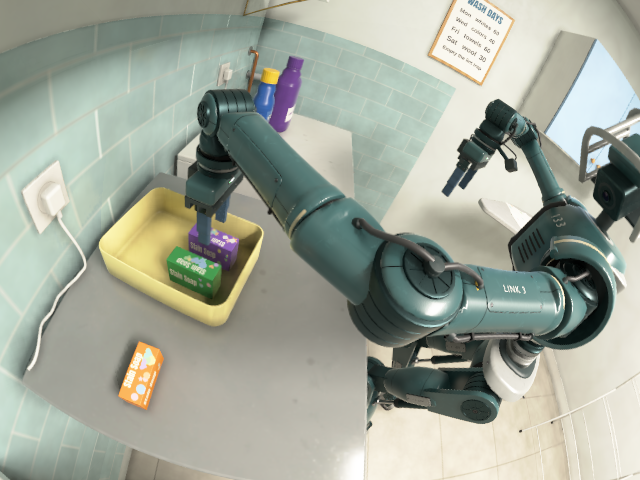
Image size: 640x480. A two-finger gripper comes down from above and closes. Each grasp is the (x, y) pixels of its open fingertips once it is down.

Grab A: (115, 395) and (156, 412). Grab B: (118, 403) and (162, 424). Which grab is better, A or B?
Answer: A

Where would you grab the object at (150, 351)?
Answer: [[122, 372], [165, 387]]

